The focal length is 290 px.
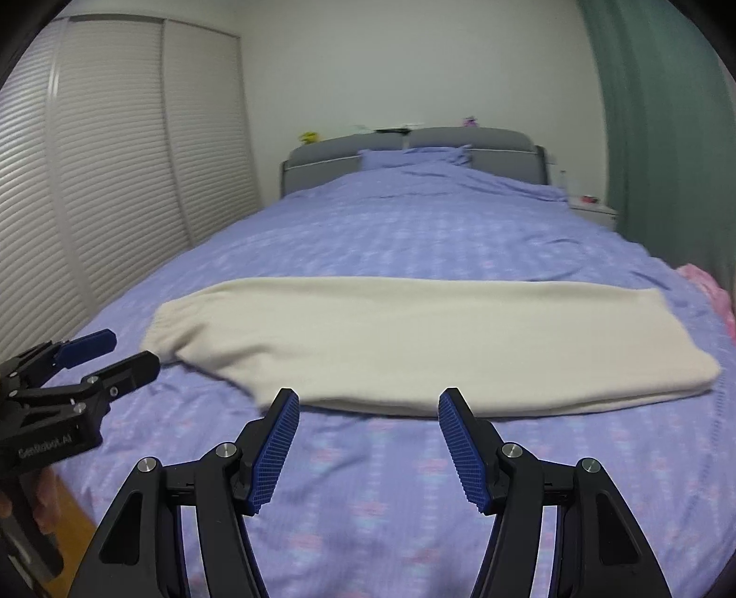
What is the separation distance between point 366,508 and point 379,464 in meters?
0.04

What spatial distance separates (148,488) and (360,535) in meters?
0.19

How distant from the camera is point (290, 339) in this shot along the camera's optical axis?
1.210ft

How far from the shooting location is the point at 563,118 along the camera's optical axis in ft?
4.73

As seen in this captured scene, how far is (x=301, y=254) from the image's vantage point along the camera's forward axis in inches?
27.13

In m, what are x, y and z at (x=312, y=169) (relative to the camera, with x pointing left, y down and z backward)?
(0.382, -0.899, -1.847)

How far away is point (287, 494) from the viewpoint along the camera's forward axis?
0.21m

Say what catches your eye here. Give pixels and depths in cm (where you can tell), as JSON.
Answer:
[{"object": "grey headboard", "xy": [412, 142], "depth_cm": 169.4}, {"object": "pink cloth", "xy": [708, 287]}]

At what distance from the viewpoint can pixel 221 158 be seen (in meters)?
1.81

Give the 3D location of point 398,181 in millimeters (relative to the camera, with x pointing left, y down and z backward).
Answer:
(-154, -597, -1388)

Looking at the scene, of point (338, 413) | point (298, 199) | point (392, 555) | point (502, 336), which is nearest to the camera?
point (392, 555)

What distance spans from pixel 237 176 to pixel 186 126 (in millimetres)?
639

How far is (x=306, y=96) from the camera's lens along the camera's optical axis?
185.8cm

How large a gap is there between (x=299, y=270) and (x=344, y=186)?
101.9 cm

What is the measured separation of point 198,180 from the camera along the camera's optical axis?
162.4cm

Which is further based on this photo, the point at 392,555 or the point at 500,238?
the point at 500,238

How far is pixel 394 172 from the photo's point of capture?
1.45m

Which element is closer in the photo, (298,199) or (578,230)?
(578,230)
